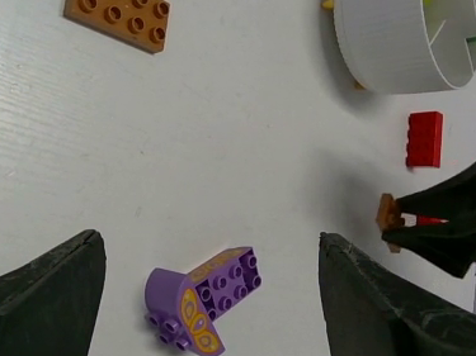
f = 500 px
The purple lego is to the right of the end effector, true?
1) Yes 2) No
2
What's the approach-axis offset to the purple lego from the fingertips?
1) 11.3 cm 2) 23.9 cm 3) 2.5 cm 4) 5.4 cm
4
